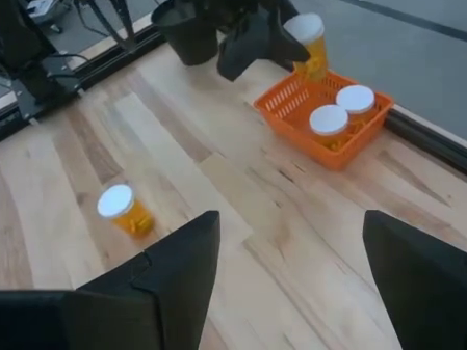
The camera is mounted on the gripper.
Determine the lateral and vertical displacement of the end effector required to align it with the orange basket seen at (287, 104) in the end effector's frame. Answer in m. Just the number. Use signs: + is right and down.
(0.029, 0.035)

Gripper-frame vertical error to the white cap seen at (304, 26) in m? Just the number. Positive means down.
-0.068

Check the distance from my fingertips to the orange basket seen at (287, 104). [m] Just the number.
0.405

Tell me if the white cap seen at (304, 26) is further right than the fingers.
yep

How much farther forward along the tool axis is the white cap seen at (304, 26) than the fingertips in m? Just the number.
0.294

